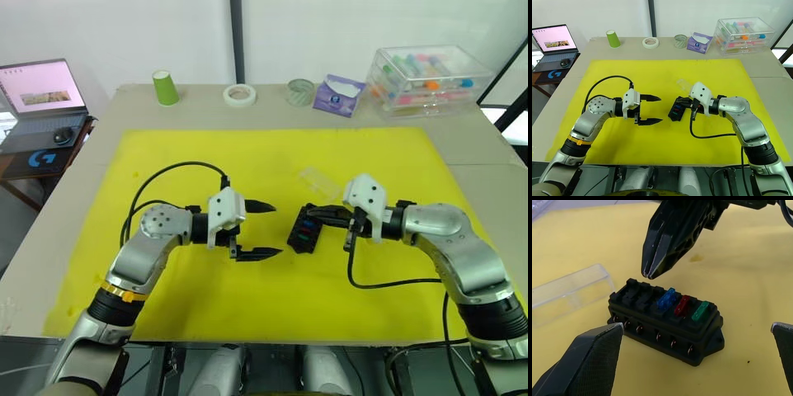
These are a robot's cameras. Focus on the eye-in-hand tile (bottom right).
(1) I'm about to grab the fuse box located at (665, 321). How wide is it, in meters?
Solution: Roughly 0.048 m
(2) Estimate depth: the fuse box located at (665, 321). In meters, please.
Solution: Roughly 0.156 m
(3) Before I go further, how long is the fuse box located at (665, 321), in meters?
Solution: Roughly 0.100 m
